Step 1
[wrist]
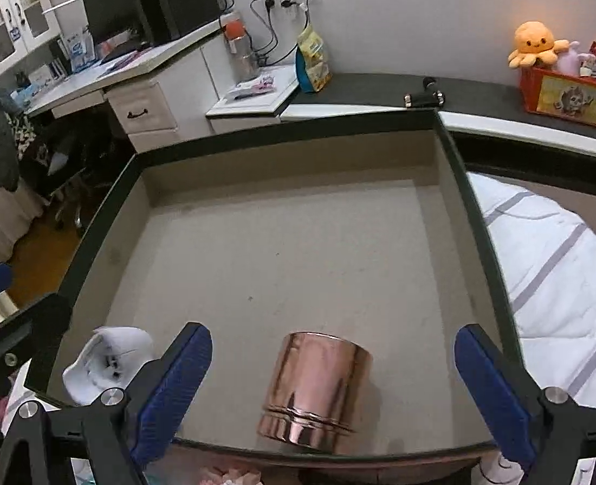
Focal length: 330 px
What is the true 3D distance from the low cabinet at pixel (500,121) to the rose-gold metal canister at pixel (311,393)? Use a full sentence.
The low cabinet at pixel (500,121) and the rose-gold metal canister at pixel (311,393) sit about 97.5 centimeters from each other.
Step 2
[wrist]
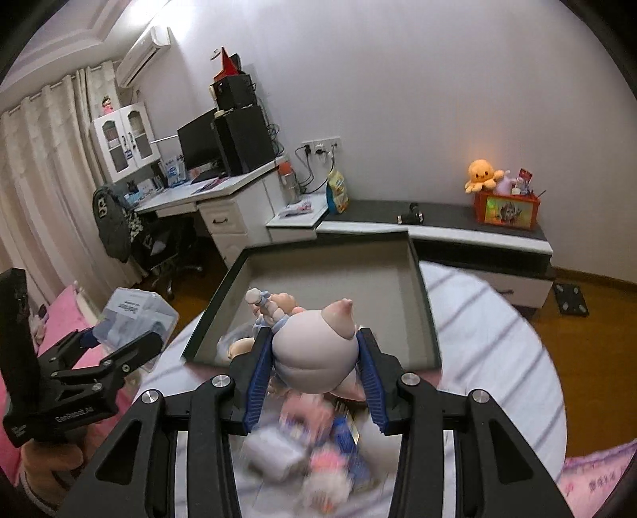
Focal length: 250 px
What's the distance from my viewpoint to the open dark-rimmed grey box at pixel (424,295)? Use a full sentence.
From the lens, the open dark-rimmed grey box at pixel (424,295) is about 25.2 centimeters away.
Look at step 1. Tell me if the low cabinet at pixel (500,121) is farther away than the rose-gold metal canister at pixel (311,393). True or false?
True
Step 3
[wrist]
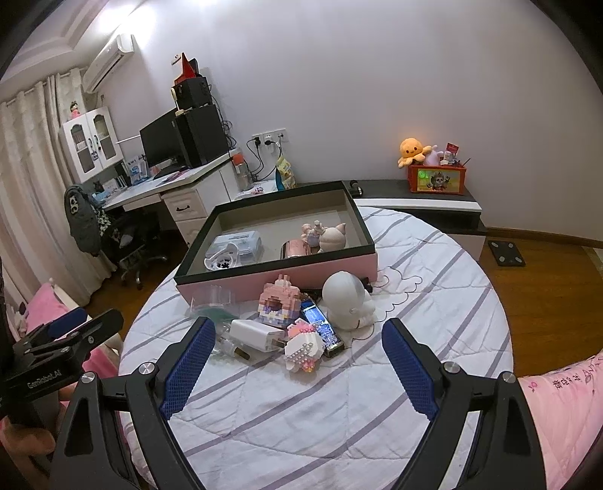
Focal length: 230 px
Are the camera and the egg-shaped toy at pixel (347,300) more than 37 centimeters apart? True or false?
False
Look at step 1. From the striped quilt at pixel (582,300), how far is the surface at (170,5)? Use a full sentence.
The 3D distance between the striped quilt at pixel (582,300) and the surface at (170,5) comes to 131.7 centimeters.
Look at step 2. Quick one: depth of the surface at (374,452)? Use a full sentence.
Measured from the camera, the surface at (374,452) is 14.4 centimeters away.
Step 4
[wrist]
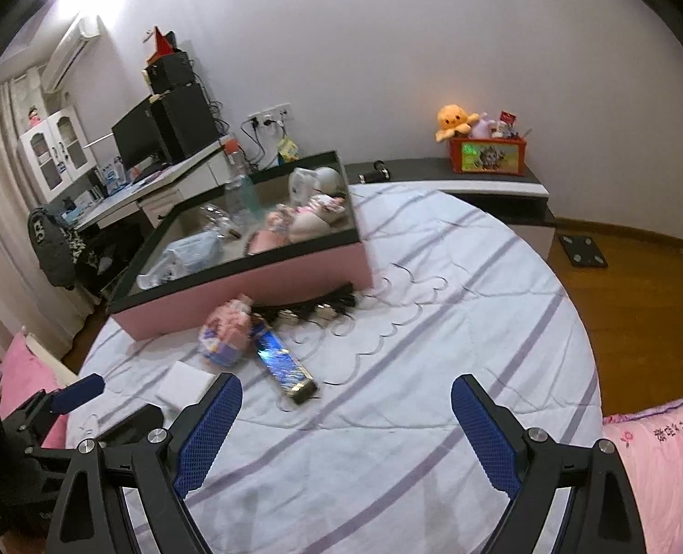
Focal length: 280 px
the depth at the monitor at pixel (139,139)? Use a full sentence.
The depth of the monitor at pixel (139,139) is 124.6 centimeters.
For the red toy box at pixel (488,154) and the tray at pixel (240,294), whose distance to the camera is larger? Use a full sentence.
Between the tray at pixel (240,294) and the red toy box at pixel (488,154), the one that lies farther from the camera is the red toy box.
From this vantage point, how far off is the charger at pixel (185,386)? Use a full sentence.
From the look of it, the charger at pixel (185,386) is 17.9 centimeters from the camera.
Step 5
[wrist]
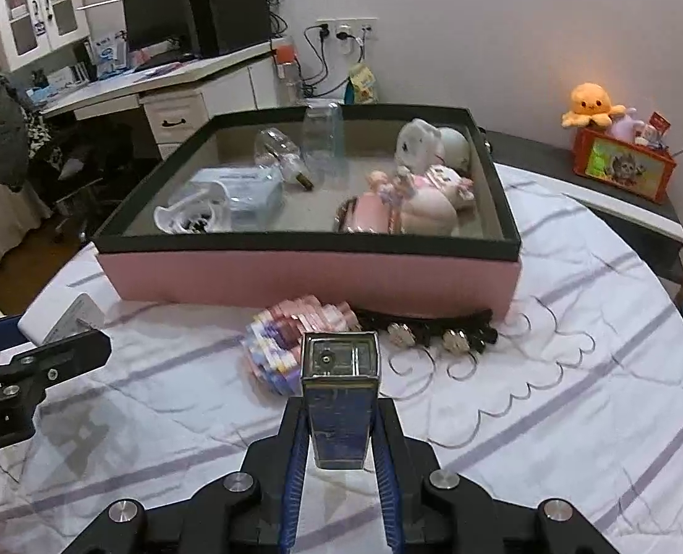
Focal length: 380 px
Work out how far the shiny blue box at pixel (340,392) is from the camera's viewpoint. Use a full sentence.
The estimated depth of the shiny blue box at pixel (340,392) from the camera is 9.0 centimeters.
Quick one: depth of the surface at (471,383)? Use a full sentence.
The picture puts the surface at (471,383) at a depth of 19.0 centimeters.
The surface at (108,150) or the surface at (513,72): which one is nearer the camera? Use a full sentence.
In the comparison between the surface at (108,150) and the surface at (513,72), the closer to the camera is the surface at (513,72).
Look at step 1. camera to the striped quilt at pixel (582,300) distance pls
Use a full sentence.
The distance from the camera to the striped quilt at pixel (582,300) comes out to 15.5 centimeters.
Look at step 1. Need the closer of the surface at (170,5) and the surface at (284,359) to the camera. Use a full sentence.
Weighing the surface at (170,5) against the surface at (284,359) for camera distance, the nearer is the surface at (284,359).
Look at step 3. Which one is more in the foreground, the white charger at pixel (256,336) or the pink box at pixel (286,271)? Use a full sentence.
Weighing the white charger at pixel (256,336) against the pink box at pixel (286,271) for camera distance, the nearer is the white charger.
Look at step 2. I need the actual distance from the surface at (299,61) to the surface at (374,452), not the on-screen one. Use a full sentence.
The distance from the surface at (299,61) to the surface at (374,452) is 155.6 centimeters.
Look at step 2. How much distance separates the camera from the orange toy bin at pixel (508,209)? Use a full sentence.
The orange toy bin at pixel (508,209) sits 83.0 centimeters from the camera.
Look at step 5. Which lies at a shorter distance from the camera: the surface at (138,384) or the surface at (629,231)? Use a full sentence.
Of the surface at (138,384) and the surface at (629,231), the lower depth value goes to the surface at (138,384).
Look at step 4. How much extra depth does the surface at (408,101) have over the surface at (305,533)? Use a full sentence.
Along the optical axis, the surface at (408,101) is offset behind the surface at (305,533) by 99.0 centimeters.
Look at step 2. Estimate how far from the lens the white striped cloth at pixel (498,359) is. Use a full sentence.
The distance from the camera to the white striped cloth at pixel (498,359) comes out to 20.6 centimeters.
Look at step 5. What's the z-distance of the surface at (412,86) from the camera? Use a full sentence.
The surface at (412,86) lies at roughly 126.9 centimeters from the camera.
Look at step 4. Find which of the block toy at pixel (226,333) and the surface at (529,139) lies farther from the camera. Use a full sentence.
Of the block toy at pixel (226,333) and the surface at (529,139), the more distant from the viewpoint is the surface at (529,139).
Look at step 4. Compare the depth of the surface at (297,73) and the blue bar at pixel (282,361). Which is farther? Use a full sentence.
Of the surface at (297,73) and the blue bar at pixel (282,361), the camera is farther from the surface at (297,73).
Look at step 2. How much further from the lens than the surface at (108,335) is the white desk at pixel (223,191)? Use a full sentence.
Seen from the camera, the white desk at pixel (223,191) lies further off than the surface at (108,335) by about 94.9 centimeters.
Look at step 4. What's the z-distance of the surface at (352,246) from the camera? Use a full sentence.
The range from the camera to the surface at (352,246) is 21.4 centimeters.
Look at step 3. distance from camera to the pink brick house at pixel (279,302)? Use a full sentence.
The depth of the pink brick house at pixel (279,302) is 28.1 centimeters.
